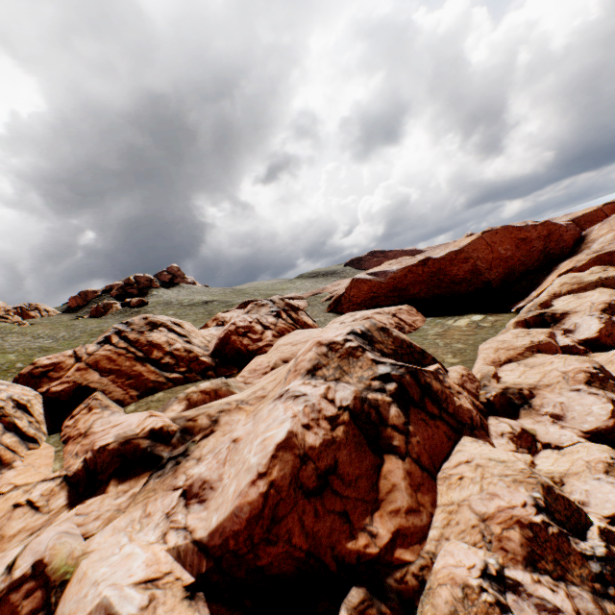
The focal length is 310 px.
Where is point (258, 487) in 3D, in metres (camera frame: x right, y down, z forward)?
(-1.49, 5.44, 9.29)

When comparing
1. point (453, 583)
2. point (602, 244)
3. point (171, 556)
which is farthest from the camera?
point (602, 244)

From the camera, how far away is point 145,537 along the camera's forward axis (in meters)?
11.5

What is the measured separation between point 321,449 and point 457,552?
4755 millimetres

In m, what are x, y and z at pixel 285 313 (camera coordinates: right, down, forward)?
(-2.72, 0.79, 38.69)

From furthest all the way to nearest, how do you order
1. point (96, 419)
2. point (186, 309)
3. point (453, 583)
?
point (186, 309)
point (96, 419)
point (453, 583)

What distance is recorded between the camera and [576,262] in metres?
31.8

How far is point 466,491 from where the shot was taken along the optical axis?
1009cm

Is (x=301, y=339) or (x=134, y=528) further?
(x=301, y=339)

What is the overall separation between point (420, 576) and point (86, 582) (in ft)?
34.2

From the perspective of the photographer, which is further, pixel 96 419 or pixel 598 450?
pixel 96 419

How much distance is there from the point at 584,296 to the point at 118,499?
3632 cm

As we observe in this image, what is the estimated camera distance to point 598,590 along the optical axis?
7.40 m

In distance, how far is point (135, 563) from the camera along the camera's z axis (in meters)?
9.87

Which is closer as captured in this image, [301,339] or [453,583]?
[453,583]

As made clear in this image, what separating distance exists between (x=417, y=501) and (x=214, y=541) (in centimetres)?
677

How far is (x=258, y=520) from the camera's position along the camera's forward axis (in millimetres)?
8812

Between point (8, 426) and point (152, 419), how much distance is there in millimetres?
11136

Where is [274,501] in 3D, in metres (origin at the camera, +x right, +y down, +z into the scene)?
(-0.97, 5.69, 9.04)

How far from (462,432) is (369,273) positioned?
119ft

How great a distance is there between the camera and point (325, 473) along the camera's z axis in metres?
10.4

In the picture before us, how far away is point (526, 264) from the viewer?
46938 millimetres

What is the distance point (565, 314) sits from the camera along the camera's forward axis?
2570cm
